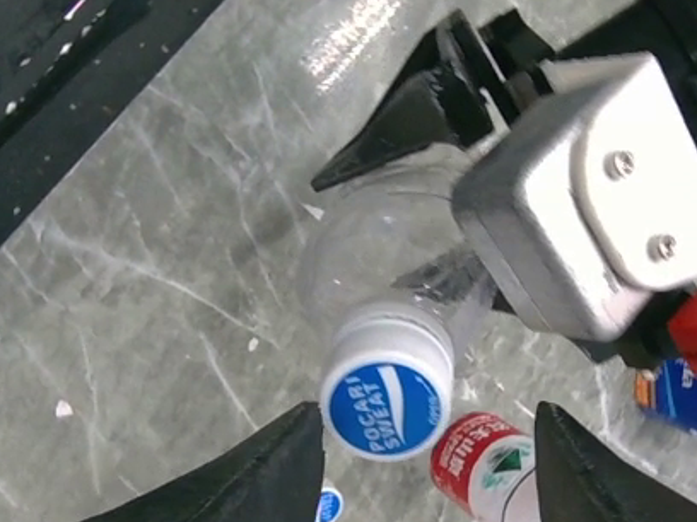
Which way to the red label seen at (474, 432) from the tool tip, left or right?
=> Right, as far as I can tell.
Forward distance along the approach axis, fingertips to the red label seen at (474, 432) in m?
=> Looks like 0.144m.
